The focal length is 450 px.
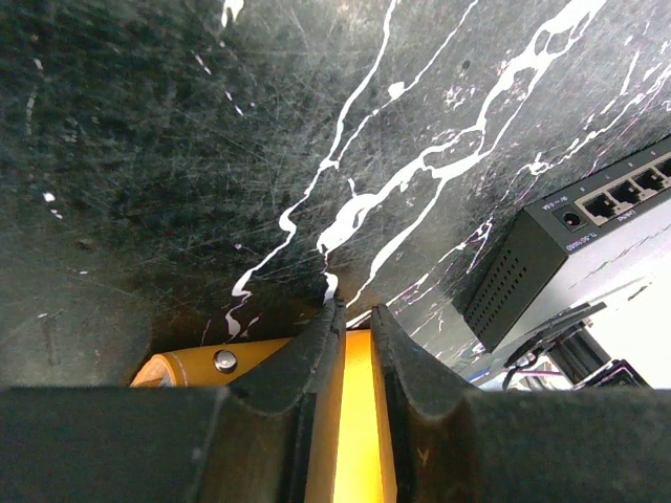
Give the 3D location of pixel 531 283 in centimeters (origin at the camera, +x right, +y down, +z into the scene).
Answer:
(8.1, 1.3, 18.1)

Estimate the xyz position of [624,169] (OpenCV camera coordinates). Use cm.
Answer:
(11.9, -3.4, 17.9)

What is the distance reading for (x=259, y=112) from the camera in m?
0.075

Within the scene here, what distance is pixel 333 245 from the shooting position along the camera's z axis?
0.392 feet

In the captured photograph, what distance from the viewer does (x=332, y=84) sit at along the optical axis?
78 millimetres

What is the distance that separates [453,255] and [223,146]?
0.114 metres

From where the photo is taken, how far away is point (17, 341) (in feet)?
0.290

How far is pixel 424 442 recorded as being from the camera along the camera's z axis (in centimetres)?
4.7

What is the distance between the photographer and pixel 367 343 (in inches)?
6.66

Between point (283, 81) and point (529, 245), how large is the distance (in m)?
0.133

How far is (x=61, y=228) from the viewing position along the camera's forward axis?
0.241 feet

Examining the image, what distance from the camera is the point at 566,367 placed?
56.0cm

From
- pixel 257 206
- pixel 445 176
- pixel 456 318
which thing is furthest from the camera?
pixel 456 318

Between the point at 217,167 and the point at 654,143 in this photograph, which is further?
the point at 654,143

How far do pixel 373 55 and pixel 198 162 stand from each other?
0.114ft

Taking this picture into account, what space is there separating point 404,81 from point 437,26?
0.036 ft

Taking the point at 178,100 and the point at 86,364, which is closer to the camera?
the point at 178,100
